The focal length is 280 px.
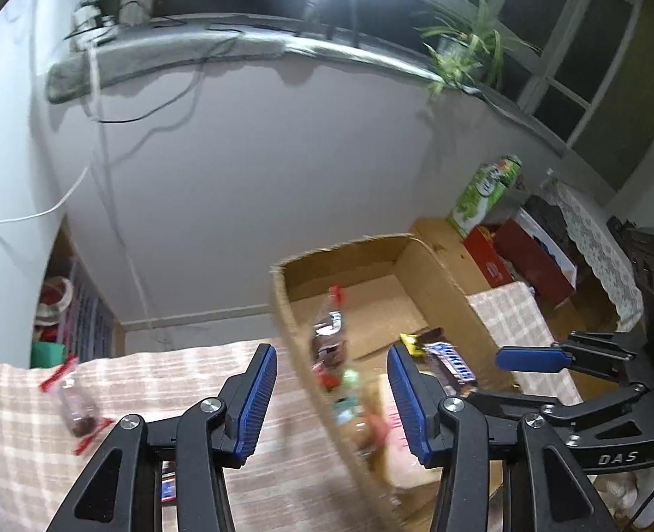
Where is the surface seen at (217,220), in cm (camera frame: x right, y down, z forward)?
(-25.1, -10.6, 61.7)

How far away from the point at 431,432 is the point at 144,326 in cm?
102.4

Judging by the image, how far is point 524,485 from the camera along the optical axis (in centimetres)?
4.1

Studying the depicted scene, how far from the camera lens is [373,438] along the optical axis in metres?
0.18

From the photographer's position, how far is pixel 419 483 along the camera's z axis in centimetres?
16.0

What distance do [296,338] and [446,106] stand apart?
0.63 metres

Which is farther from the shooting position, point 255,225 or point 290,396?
point 255,225

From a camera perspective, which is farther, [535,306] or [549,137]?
[549,137]

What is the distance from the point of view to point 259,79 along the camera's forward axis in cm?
40.2

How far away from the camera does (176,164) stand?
0.47 m

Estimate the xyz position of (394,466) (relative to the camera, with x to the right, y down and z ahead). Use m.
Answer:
(0.050, 0.148, 0.168)

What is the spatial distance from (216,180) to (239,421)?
21.59 inches

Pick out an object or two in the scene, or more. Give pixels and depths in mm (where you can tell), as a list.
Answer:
- red-ended clear packet (77, 409)
- checked tablecloth (153, 377): 200 mm

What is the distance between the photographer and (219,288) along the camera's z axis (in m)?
0.82

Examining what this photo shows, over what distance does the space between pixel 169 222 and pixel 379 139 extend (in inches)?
19.83

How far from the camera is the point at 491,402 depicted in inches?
4.88

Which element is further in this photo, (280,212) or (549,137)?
(549,137)

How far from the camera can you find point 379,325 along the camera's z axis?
28.5 cm
